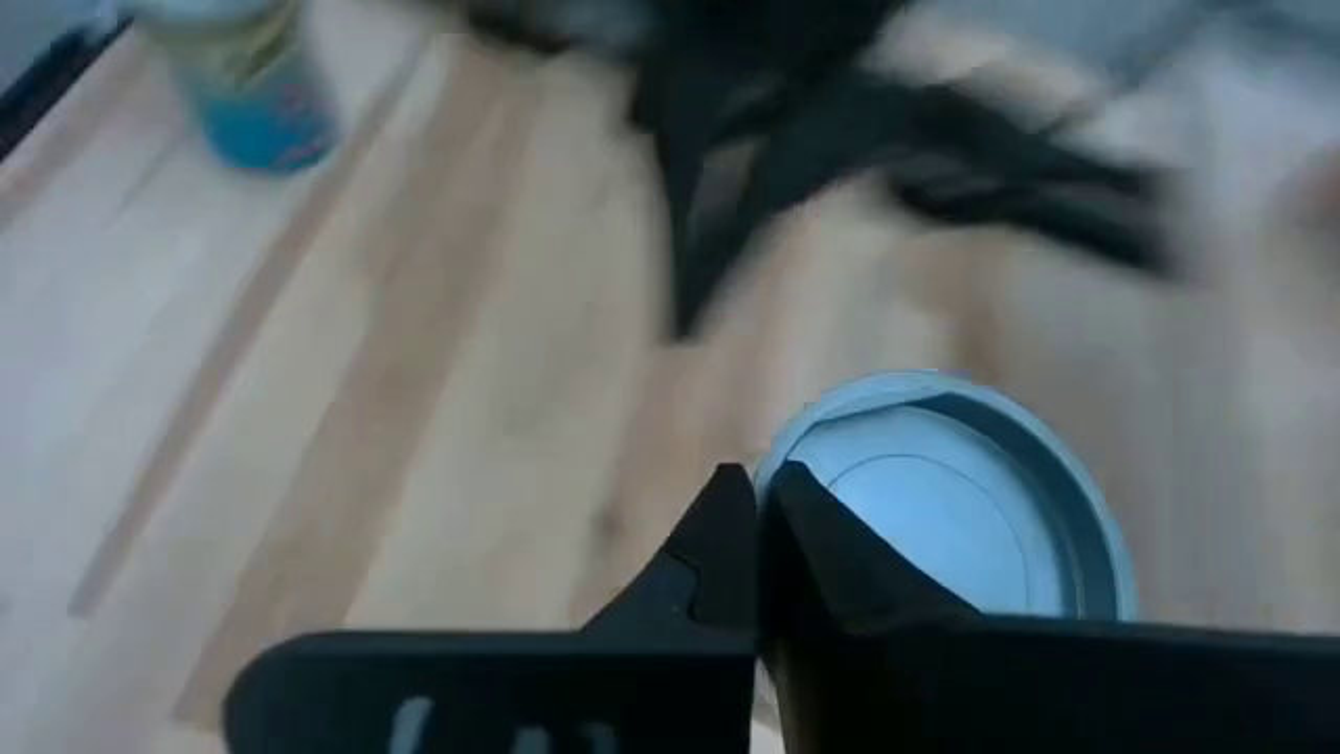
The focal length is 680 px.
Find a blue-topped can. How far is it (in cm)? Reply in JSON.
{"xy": [254, 84], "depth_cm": 29.4}
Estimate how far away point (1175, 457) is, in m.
0.39
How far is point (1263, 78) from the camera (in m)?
0.54
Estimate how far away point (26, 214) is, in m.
0.30
